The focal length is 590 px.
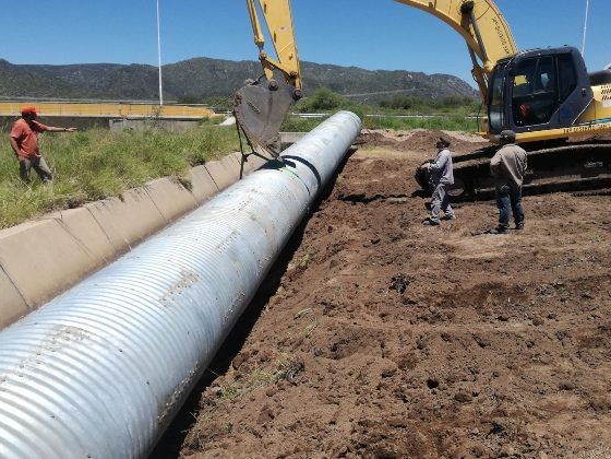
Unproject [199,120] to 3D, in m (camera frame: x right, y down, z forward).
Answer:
(-4.71, -4.81, 26.26)

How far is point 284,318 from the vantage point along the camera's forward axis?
6060mm

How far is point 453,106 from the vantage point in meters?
51.8

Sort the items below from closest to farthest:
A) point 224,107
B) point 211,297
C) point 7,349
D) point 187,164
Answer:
point 7,349 → point 211,297 → point 187,164 → point 224,107

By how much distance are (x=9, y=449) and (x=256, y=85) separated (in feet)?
23.6

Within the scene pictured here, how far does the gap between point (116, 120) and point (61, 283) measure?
2594 centimetres

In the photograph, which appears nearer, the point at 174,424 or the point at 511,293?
the point at 174,424

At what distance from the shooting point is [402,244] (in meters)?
7.76

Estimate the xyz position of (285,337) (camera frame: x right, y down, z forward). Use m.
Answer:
(-0.19, 1.00, 5.50)

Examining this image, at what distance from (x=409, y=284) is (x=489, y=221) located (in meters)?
3.21

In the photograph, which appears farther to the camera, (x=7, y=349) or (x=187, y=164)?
(x=187, y=164)

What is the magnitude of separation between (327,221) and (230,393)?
5.67 metres

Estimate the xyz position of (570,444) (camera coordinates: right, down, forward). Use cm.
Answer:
(140, 114, 310)

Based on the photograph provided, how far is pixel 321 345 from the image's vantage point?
496cm

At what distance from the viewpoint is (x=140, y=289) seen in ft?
12.4

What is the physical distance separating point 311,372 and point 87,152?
21.5 feet

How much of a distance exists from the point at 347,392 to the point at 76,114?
32550 mm

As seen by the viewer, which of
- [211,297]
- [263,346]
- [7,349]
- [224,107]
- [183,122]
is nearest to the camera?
[7,349]

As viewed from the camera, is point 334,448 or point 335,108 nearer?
point 334,448

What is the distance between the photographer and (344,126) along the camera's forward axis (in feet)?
51.3

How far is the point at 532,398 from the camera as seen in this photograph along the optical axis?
3.64 m

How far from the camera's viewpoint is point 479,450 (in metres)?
3.16

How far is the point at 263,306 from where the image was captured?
267 inches
